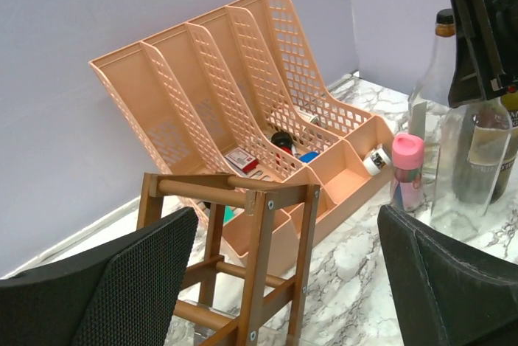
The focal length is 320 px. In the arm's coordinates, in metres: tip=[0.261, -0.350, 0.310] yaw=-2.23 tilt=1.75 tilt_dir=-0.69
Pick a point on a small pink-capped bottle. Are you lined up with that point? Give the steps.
Small pink-capped bottle: at (408, 144)
Going straight down, the gripper lands: below the picture
Offset right in the picture: about 0.124 m
Offset up in the picture: about 0.240 m
Picture right, in the arm's axes = (cos(yaw), sin(yaw)) = (cos(-2.23), sin(-2.23)) = (-0.612, -0.790)
Picture up, in the arm's axes = (-sin(yaw), cos(yaw)) = (0.790, -0.612)
Move = offset right * picture right + offset up * picture up = 0.124 * (-0.612, -0.790) + 0.240 * (0.790, -0.612) = (0.114, -0.245) m
New position = tip + move = (0.261, -0.350) + (0.114, -0.245) = (0.375, -0.595) m
Distance to move = sqrt(0.114^2 + (-0.245)^2) = 0.270 m
Lined up (within 0.02 m)? 0.270 >= 0.02, so no
